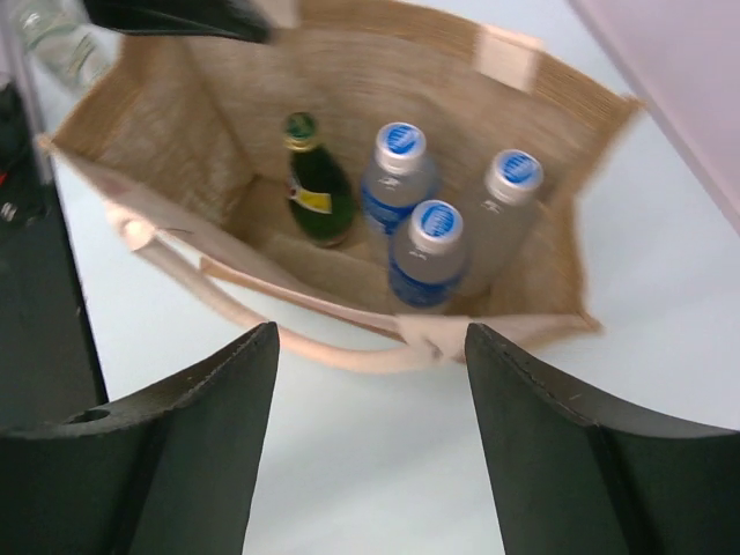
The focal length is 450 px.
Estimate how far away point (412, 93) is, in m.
0.347
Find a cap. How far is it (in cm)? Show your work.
Pixel: (399, 141)
Endpoints: (400, 123), (400, 174)
Size in pixels = 174 − 123 = 51 px
Physical size ≈ 3.5 cm
Depth = focal length × physical size ÷ size in pixels = 450 × 3.5 ÷ 51 = 30.9 cm
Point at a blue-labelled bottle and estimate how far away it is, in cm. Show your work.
Pixel: (428, 257)
Endpoints: (389, 256), (467, 256)
Size in pixels = 467 − 389 = 78 px
Physical size ≈ 5.7 cm
Depth = focal length × physical size ÷ size in pixels = 450 × 5.7 ÷ 78 = 32.9 cm
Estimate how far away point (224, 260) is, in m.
0.268
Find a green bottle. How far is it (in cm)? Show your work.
Pixel: (319, 199)
Endpoints: (289, 185), (343, 172)
Size in pixels = √((343 − 289)² + (185 − 172)²) = 56 px
Physical size ≈ 5.2 cm
Depth = focal length × physical size ÷ size in pixels = 450 × 5.2 ÷ 56 = 41.8 cm
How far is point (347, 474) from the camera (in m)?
0.440
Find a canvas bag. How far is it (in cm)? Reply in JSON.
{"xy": [176, 135], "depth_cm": 35.8}
